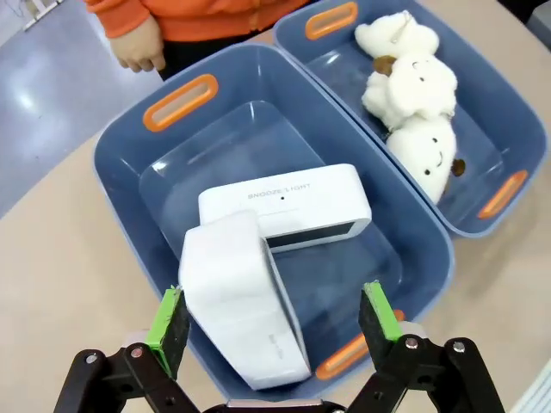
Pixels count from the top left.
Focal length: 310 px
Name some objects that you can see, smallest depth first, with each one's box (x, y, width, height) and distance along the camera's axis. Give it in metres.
1. white plush toy: [362, 53, 95, 79]; 0.253 m
2. white plush toy: [387, 117, 69, 87]; 0.263 m
3. blue plastic bin: [275, 0, 272, 237]; 0.307 m
4. white plush toy: [355, 10, 84, 49]; 0.308 m
5. blue plastic bin: [95, 44, 359, 357]; 0.341 m

